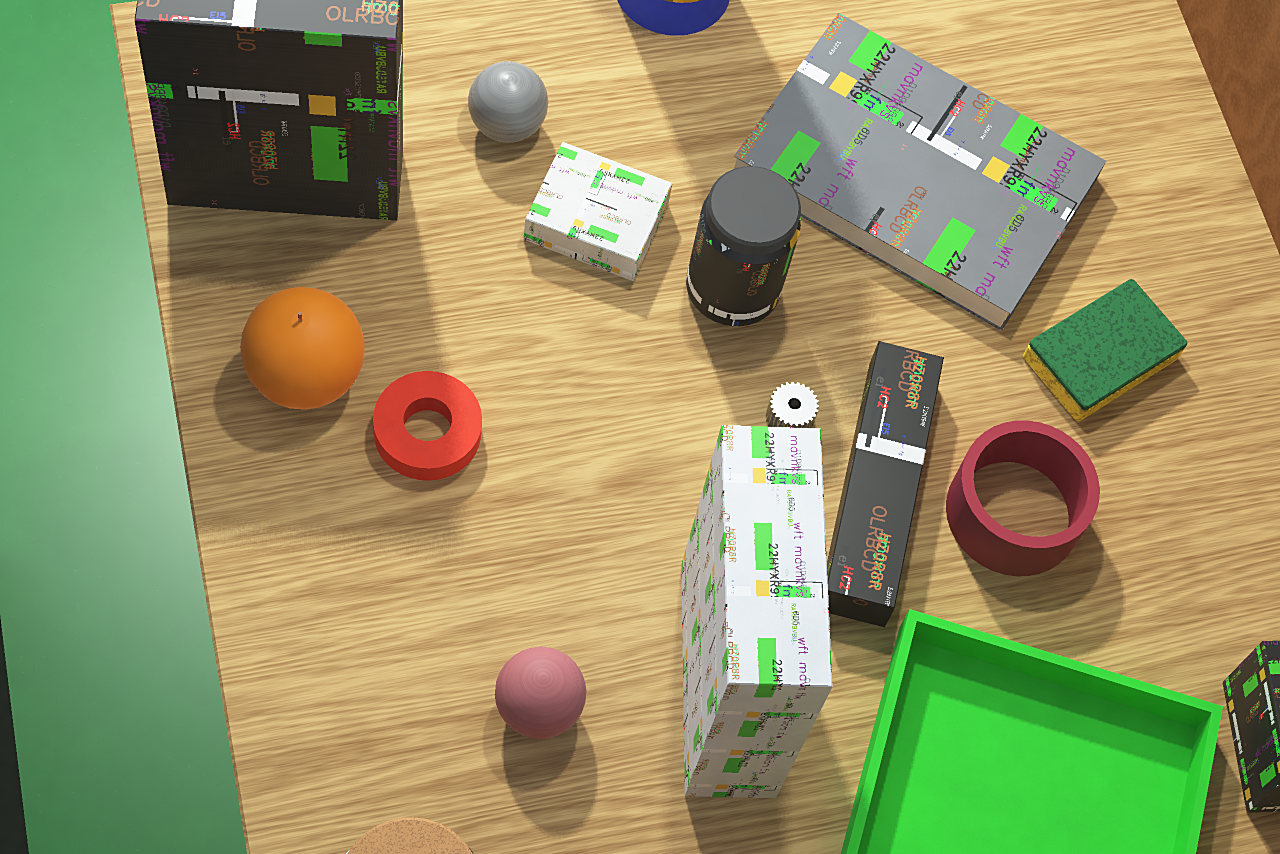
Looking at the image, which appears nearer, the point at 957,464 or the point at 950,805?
the point at 950,805

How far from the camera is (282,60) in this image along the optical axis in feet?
4.56

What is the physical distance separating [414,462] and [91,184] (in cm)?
129.1

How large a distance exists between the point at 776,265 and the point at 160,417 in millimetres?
1192

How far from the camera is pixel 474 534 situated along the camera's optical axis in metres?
1.46

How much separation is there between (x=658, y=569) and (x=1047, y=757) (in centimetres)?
27.7

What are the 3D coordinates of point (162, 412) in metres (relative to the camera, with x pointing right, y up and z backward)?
(-0.532, 0.016, -2.491)

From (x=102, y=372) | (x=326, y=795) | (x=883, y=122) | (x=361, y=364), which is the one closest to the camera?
(x=326, y=795)

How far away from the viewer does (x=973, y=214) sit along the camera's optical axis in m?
1.58

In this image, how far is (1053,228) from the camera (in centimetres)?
157.7

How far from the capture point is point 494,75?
5.099 ft

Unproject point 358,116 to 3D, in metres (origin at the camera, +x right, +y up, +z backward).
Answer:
(-0.182, 0.200, -1.443)

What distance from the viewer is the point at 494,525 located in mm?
1464

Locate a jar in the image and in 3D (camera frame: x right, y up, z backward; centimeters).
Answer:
[743, 246], at (6.7, 11.7, -145.1)

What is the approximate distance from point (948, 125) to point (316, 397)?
0.50 meters

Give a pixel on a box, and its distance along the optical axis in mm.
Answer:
(755,612), 1229 mm

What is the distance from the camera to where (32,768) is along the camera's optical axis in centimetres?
230.0

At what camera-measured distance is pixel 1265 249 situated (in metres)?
1.62

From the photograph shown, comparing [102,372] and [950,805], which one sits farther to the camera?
[102,372]
